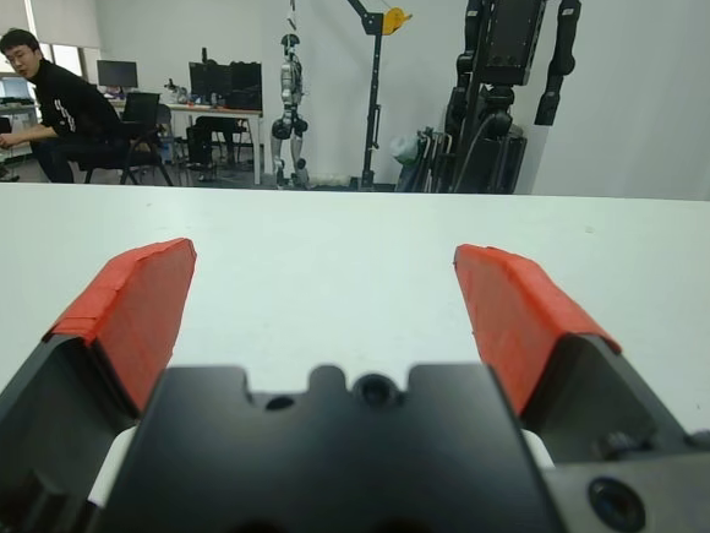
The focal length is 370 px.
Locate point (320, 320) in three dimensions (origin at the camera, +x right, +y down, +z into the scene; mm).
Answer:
(-27, 41, 279)

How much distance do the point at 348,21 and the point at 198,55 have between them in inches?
59.13

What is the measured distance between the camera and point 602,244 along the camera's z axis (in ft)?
1.632

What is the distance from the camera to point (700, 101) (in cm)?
264.3

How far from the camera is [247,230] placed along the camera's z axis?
45.8cm

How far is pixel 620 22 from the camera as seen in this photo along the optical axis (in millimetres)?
2527

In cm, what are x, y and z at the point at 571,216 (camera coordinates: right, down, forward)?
(34.7, -8.0, 62.6)

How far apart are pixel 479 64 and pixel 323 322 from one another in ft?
6.736

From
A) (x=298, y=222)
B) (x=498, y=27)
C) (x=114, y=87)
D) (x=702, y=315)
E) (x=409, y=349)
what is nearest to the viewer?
(x=409, y=349)

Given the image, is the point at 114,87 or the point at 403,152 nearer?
the point at 403,152

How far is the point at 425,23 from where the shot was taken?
288.5 centimetres

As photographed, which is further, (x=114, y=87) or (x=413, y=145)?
(x=114, y=87)

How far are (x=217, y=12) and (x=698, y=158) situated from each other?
398.1 cm

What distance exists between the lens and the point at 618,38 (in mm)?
2561

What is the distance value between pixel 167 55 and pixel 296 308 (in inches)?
161.44

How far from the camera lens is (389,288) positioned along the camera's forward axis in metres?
0.339

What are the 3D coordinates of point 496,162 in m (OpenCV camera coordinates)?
(0.813, -0.599, 2.232)

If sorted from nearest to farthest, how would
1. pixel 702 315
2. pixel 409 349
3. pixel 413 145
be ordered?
pixel 409 349, pixel 702 315, pixel 413 145

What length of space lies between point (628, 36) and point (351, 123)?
6.319ft

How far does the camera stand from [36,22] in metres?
3.198

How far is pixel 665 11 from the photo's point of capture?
2480 millimetres

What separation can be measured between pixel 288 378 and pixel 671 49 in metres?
3.472

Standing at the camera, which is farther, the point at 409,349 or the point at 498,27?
the point at 498,27
